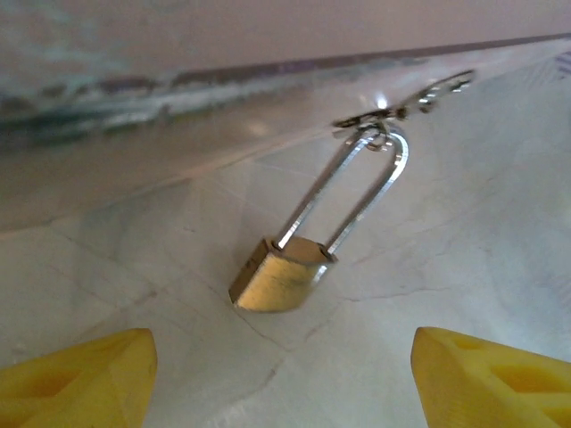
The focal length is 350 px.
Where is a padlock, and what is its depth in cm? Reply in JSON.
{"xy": [288, 263], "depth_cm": 10.7}
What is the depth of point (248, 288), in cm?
11.0
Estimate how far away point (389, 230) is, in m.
0.179
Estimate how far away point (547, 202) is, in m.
0.315
